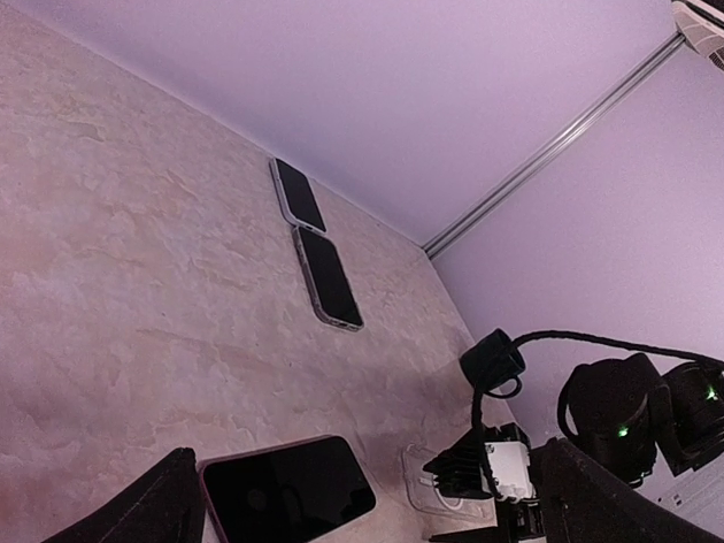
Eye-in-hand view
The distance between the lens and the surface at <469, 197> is 37.6 inches.
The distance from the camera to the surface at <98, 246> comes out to 10.5 inches.
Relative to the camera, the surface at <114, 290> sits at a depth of 10.1 inches.
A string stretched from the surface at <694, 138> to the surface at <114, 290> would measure 42.3 inches.
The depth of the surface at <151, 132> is 16.2 inches.
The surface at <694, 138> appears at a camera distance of 26.5 inches.
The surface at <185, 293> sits 12.3 inches from the camera.
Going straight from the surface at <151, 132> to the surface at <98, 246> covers 8.2 inches.
